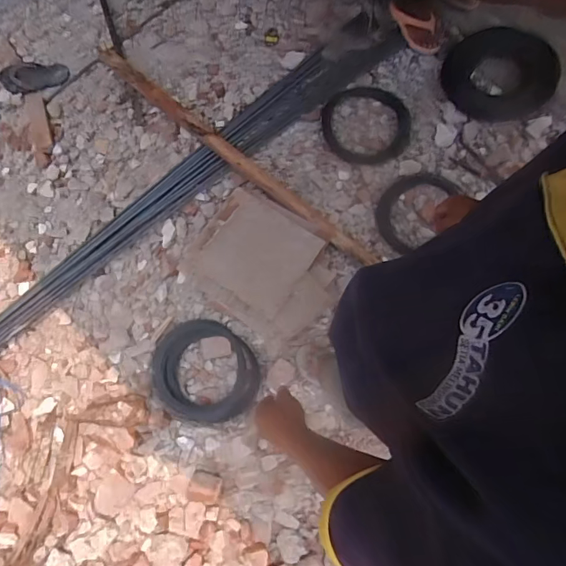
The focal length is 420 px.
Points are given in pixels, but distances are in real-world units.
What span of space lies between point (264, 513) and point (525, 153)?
1.41 m

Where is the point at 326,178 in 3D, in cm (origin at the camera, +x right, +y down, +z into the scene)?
(14.6, -35.8, 144.7)

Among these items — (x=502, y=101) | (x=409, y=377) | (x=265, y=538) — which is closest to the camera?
(x=409, y=377)

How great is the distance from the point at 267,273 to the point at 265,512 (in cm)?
72.9

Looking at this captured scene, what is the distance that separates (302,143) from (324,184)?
16.2 centimetres

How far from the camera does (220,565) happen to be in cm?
128.6

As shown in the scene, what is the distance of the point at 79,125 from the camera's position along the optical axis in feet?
5.01

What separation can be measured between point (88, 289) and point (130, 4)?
1.07 m

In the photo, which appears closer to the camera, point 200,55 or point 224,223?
point 224,223

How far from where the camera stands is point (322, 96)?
148.7 cm

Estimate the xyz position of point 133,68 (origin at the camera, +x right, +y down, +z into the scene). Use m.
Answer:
(-0.522, -0.748, 1.470)

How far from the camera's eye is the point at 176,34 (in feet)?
4.98

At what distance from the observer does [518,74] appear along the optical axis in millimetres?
1453

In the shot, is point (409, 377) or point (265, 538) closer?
point (409, 377)

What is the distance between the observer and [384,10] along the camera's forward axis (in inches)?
58.43

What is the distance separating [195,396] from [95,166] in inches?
35.07

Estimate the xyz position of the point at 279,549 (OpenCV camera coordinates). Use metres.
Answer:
(-0.012, 0.784, 1.256)

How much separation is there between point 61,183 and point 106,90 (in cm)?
38.3

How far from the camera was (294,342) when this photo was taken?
1369mm

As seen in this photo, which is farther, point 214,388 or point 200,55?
point 200,55

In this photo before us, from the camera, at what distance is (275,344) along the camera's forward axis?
1.34 m

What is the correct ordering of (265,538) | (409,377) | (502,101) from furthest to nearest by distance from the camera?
(502,101)
(265,538)
(409,377)

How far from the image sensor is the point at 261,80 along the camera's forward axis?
1.49m
